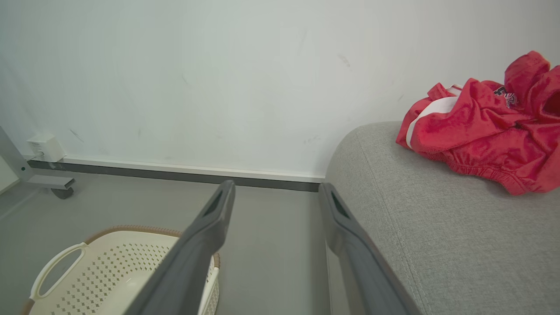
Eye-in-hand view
1. the camera and the spot at (453, 22) more than 0.2 metres apart? Answer yes or no.
yes
2. The spot at (417, 51) and the spot at (442, 210): which of them is farther from the lens?
the spot at (417, 51)
3. Along the viewing direction, how far away is the spot at (464, 279)? I need it in metres.
0.182 metres
4. Give the 3D distance separating the spot at (464, 279) and the spot at (483, 291). I need it in metres.
0.015 metres
5. Estimate the real-world distance between the spot at (228, 268) and the spot at (417, 51). I need it in metres.
0.711 metres
6. Estimate the camera's range to the spot at (228, 268). I need it in metres.
0.547 metres
7. Check if the spot at (483, 291) is closer to camera than the spot at (102, 275). Answer yes or no.
yes
